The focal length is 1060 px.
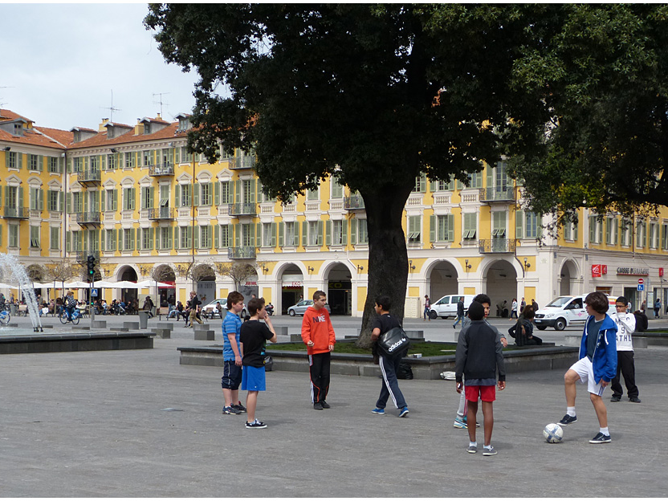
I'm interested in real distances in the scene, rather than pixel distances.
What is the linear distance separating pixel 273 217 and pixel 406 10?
2099 inches

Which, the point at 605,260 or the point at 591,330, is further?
the point at 605,260

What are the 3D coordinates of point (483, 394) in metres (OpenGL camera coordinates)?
(1.44, -1.39, -10.27)

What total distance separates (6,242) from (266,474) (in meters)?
73.5

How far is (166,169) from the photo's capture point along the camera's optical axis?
249ft

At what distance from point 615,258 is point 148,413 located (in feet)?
187

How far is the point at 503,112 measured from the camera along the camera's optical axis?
20.2m

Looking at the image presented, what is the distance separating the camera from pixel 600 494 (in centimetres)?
794

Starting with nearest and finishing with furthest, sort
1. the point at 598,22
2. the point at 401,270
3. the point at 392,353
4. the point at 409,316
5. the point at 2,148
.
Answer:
the point at 392,353, the point at 598,22, the point at 401,270, the point at 409,316, the point at 2,148

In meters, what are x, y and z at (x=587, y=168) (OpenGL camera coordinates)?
(7.57, 2.46, -31.91)

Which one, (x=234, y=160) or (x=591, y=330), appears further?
(x=234, y=160)

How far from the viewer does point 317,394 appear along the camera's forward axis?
13819mm

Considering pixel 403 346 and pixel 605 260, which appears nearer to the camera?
pixel 403 346

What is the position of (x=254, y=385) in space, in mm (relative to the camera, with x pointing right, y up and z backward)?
(-917, -1553, -12200)

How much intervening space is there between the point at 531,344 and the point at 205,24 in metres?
9.58

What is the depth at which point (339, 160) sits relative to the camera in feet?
66.0

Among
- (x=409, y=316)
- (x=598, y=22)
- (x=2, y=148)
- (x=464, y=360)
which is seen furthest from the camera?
(x=2, y=148)

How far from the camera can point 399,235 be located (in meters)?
22.0

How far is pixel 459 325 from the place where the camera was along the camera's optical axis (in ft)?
143

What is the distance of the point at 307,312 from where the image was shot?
544 inches

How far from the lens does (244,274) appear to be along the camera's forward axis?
71553 mm

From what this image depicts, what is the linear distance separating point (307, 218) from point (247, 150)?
46.8 metres

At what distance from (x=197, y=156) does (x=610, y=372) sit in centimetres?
6541
